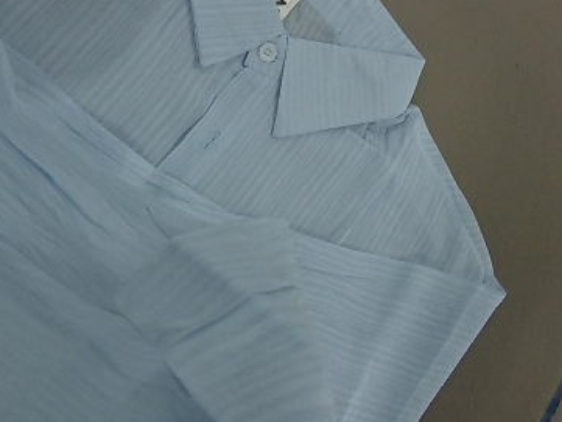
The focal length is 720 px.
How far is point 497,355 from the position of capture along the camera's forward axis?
1.876 feet

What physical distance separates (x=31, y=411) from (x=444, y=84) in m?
0.34

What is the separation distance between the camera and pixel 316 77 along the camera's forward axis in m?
0.46

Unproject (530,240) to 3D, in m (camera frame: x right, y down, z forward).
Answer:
(0.199, 0.023, 0.580)

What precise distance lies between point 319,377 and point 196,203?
9.63 inches

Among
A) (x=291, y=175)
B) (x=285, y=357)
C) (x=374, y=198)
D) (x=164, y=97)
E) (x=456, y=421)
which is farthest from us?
(x=456, y=421)

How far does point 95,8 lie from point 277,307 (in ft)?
0.80

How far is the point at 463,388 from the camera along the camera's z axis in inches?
21.90

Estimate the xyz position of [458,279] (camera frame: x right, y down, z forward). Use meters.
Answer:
(0.129, 0.049, 0.529)

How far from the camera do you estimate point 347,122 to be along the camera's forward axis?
18.65 inches

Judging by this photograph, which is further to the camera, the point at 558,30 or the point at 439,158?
the point at 558,30

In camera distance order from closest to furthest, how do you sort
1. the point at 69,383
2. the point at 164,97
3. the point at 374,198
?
the point at 69,383
the point at 164,97
the point at 374,198

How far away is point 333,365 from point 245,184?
138 millimetres

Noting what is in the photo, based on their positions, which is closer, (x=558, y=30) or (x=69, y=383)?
(x=69, y=383)

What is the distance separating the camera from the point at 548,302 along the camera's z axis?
1.959 feet

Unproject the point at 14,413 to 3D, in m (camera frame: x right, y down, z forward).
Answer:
(-0.123, 0.094, 0.346)

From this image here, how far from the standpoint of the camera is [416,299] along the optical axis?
1.689 feet

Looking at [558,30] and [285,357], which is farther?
[558,30]

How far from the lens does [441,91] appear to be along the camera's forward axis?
0.52 metres

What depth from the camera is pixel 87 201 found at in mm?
394

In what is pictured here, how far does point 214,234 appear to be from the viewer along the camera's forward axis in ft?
0.93

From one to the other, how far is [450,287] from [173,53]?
26.0 cm

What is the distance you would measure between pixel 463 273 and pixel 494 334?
65 millimetres
